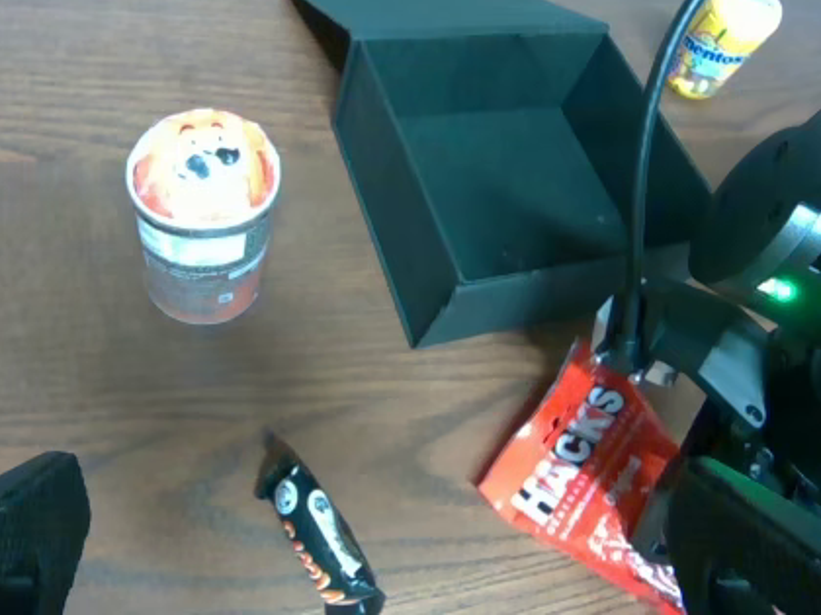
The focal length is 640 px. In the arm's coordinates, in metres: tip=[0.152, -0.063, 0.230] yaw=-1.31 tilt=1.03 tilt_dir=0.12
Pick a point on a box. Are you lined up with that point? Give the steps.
Box: at (487, 116)
Where the gripper would land if it went straight down: (248, 602)
Offset right in the image ~ 0.147 m
Offset up in the image ~ 0.340 m
Image right, in the arm's axes = (cos(yaw), sin(yaw)) = (cos(-1.31), sin(-1.31)) = (0.258, -0.966)
Image up, in the arm's axes = (-sin(yaw), cos(yaw)) = (0.966, 0.258)
Move = offset right * image right + offset up * image up = 0.147 * (0.258, -0.966) + 0.340 * (0.966, 0.258) = (0.366, -0.054) m
New position = tip + move = (0.152, -0.063) + (0.366, -0.054) = (0.518, -0.117) m
Length of the move = sqrt(0.366**2 + (-0.054)**2) = 0.370 m
Lined up (within 0.02 m)? 0.370 >= 0.02, so no
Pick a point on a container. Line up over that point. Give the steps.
Container: at (204, 163)
Where the gripper would land if it went straight down: (248, 602)
Offset right in the image ~ -0.047 m
Offset up in the image ~ 0.178 m
Image right, in the arm's axes = (cos(yaw), sin(yaw)) = (cos(-1.31), sin(-1.31)) = (0.258, -0.966)
Image up, in the arm's axes = (-sin(yaw), cos(yaw)) = (0.966, 0.258)
Move = offset right * image right + offset up * image up = -0.047 * (0.258, -0.966) + 0.178 * (0.966, 0.258) = (0.160, 0.091) m
New position = tip + move = (0.152, -0.063) + (0.160, 0.091) = (0.312, 0.028) m
Length of the move = sqrt(0.160**2 + 0.091**2) = 0.184 m
Already lined up (within 0.02 m)? 0.184 >= 0.02, so no
